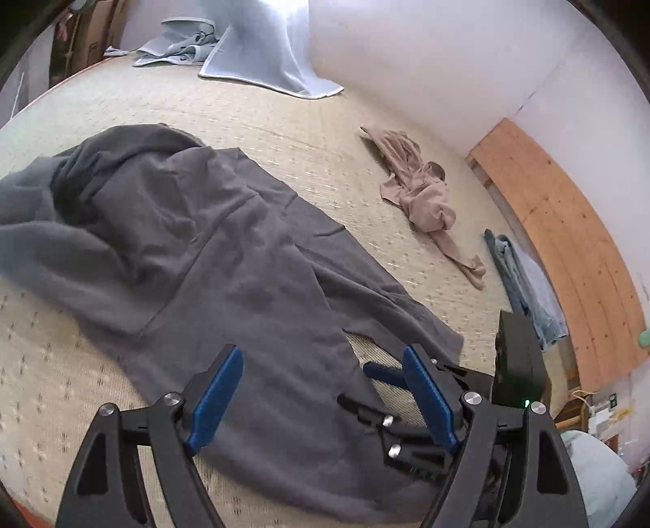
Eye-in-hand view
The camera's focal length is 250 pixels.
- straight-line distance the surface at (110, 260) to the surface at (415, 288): 369 millimeters.
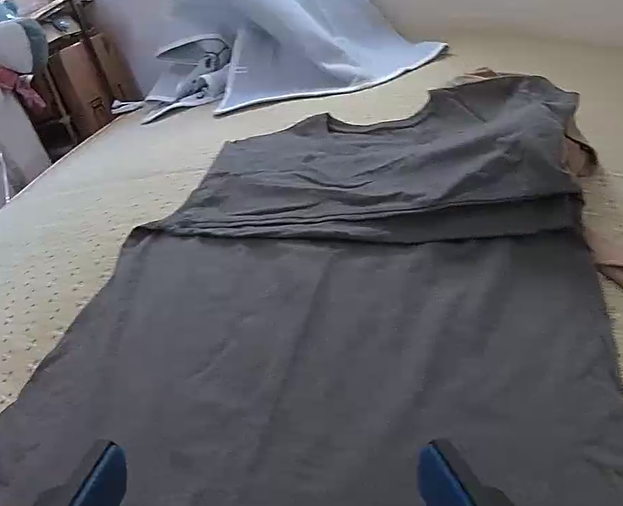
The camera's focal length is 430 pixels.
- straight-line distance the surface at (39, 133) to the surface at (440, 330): 1663 millimeters.
